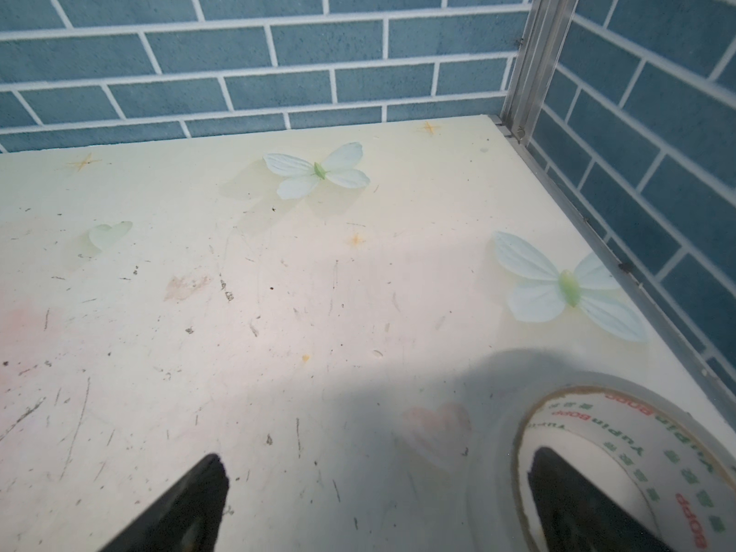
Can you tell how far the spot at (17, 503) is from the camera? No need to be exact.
147 millimetres.
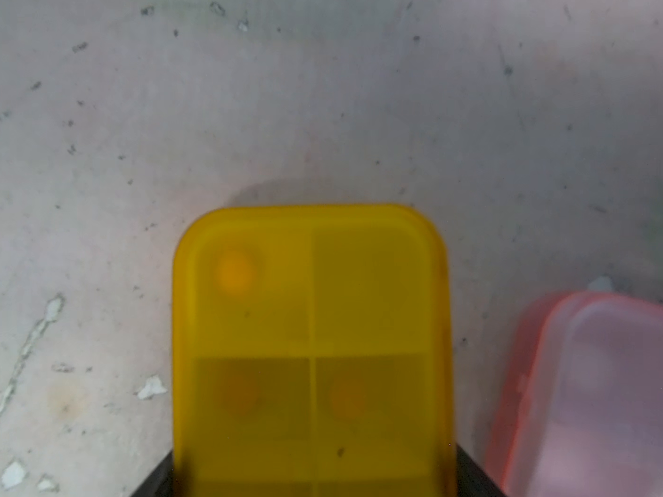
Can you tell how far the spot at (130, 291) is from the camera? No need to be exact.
93 millimetres.
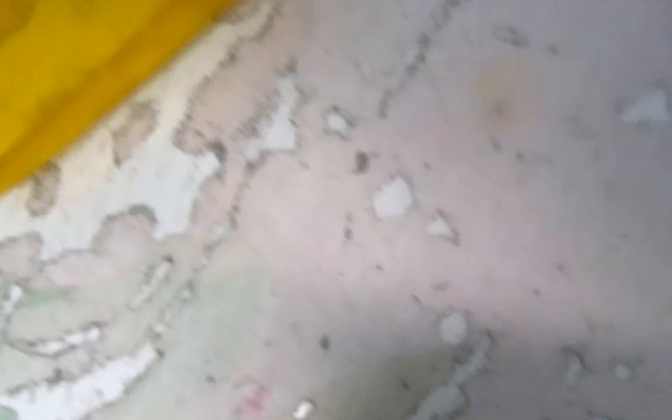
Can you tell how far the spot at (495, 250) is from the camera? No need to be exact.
86 millimetres.
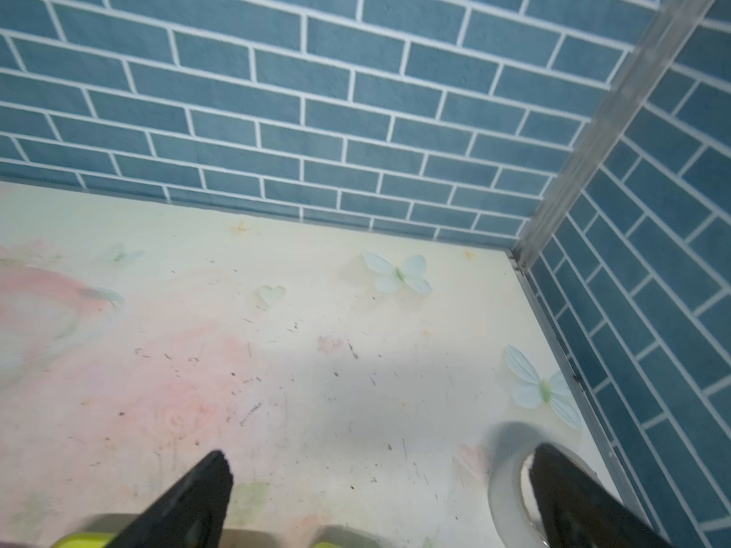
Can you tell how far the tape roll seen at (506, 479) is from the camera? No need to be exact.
304 millimetres.
